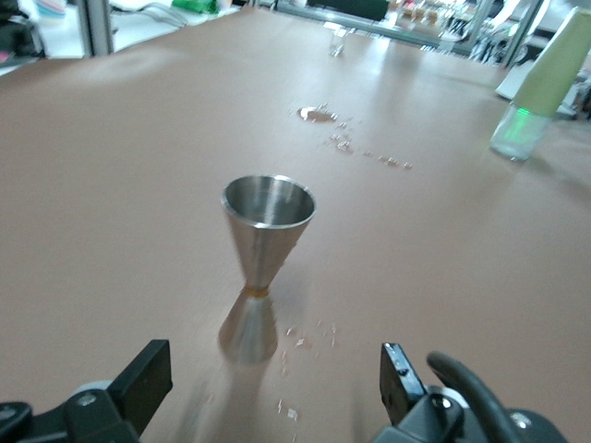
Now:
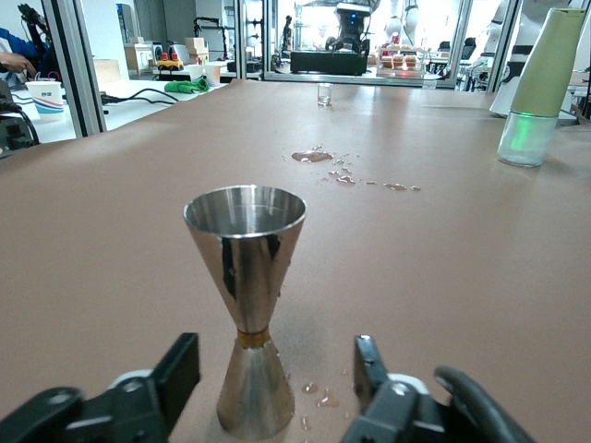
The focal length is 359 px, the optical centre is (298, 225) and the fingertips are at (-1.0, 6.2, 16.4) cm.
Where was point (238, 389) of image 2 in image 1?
[237, 326]
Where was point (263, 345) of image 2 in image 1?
[263, 299]
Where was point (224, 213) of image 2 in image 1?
[251, 195]
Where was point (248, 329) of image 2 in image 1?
[254, 286]
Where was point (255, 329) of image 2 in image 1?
[259, 287]
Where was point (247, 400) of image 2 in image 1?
[243, 335]
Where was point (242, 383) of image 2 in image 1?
[241, 323]
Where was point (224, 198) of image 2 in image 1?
[253, 184]
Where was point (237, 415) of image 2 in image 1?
[234, 344]
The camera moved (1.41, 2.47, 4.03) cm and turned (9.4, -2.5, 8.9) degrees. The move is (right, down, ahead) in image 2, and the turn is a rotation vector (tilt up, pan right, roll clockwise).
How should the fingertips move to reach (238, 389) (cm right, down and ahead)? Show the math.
In image 1: (237, 326)
Lens distortion: small
Corrected for the turn = (237, 326) rotated by (-9.4, 2.5, -8.9) degrees = (272, 400)
Shift in x = 272 - 238 = 34 px
Pixels from centre = 272 - 298 = -26 px
Depth = (focal length * move right - pixels from centre * move ahead) / shift = (359 * 1.41 - (-26) * 4.03) / 34 = (506.19 - (-104.78)) / 34 = 610.97 / 34 = 18.0 cm
Right of the camera = (x - centre x) * depth / focal length = (238 - 298) * 18.0 / 359 = -3.0 cm
Down from the camera = (y - centre y) * depth / focal length = (389 - 225) * 18.0 / 359 = 8.2 cm
From the fingertips = (right, down, depth) - fingertips = (-3.0, 8.2, 18.0) - (-1.0, 6.2, 16.4) = (-2.0, 2.0, 1.6) cm
Is that point where the fingertips would close? no
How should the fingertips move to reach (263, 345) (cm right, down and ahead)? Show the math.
In image 1: (263, 299)
Lens distortion: small
Corrected for the turn = (263, 299) rotated by (-9.4, 2.5, -8.9) degrees = (295, 366)
Shift in x = 295 - 263 = 32 px
Pixels from centre = 295 - 298 = -3 px
Depth = (focal length * move right - pixels from centre * move ahead) / shift = (359 * 1.41 - (-3) * 4.03) / 32 = (506.19 - (-12.09)) / 32 = 518.28 / 32 = 16.2 cm
Right of the camera = (x - centre x) * depth / focal length = (263 - 298) * 16.2 / 359 = -1.6 cm
Down from the camera = (y - centre y) * depth / focal length = (345 - 225) * 16.2 / 359 = 5.4 cm
From the fingertips = (right, down, depth) - fingertips = (-1.6, 5.4, 16.2) - (-1.0, 6.2, 16.4) = (-0.6, -0.8, -0.2) cm
Is that point where the fingertips would close? yes
